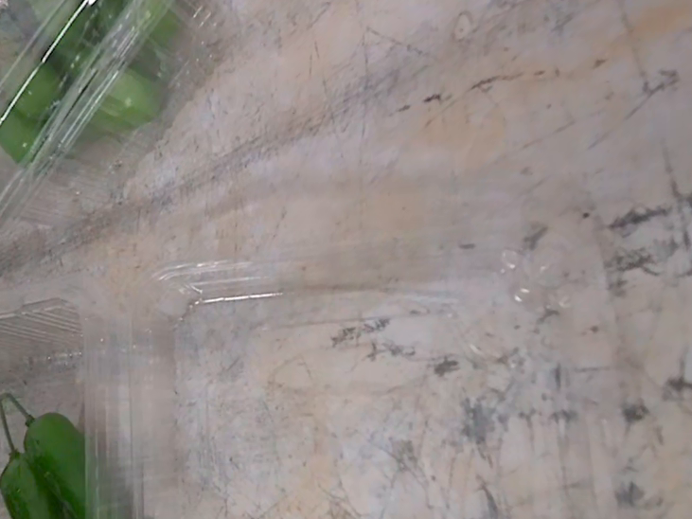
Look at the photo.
### Quick one: depth of the spot at (491, 21)? Round it.
22cm

### How much distance separates the camera from the spot at (438, 110)? Round it.
22cm

### How far does the camera sit from the spot at (538, 514)? Round it.
19cm

